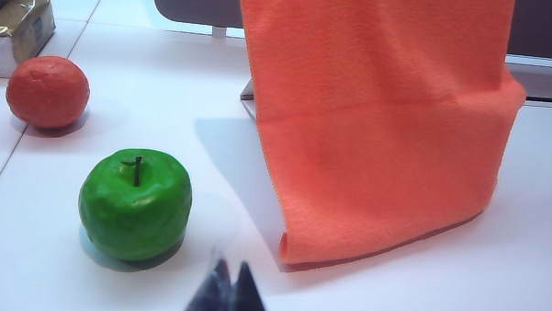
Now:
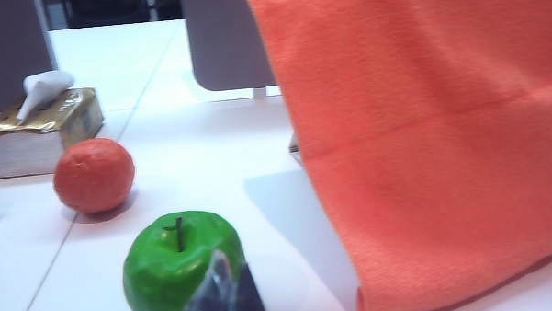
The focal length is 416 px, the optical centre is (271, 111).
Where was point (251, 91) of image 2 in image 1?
[210, 28]
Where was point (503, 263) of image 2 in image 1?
[400, 229]
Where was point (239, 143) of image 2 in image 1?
[193, 80]
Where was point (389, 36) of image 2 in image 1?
[354, 27]
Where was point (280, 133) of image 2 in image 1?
[235, 79]
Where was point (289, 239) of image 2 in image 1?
[229, 182]
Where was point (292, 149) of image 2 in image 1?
[244, 97]
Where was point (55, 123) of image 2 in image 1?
[8, 29]
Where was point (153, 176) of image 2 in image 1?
[105, 100]
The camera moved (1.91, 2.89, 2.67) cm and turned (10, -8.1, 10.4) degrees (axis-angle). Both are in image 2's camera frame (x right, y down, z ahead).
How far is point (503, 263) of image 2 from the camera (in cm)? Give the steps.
Same point in image 1: (400, 229)
Lens distortion: small
Corrected for the turn = (400, 229) rotated by (-10, 8.1, -10.4) degrees = (508, 287)
Disparity in y = 287 - 263 = 24 px
Pixels from centre = 287 - 111 = 176 px
Depth = (focal length × move down - pixels from centre × move ahead) / disparity = (416 × 2.89 - 176 × 2.67) / 24 = (1202.24 - 469.92) / 24 = 732.32 / 24 = 30.5 cm
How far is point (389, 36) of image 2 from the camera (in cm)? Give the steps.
Same point in image 1: (354, 27)
Lens distortion: small
Corrected for the turn = (354, 27) rotated by (-10, 8.1, -10.4) degrees = (404, 80)
Disparity in y = 80 - 36 = 44 px
Pixels from centre = 80 - 111 = -31 px
Depth = (focal length × move down - pixels from centre × move ahead) / disparity = (416 × 2.89 - (-31) × 2.67) / 44 = (1202.24 - (-82.77)) / 44 = 1285.01 / 44 = 29.2 cm
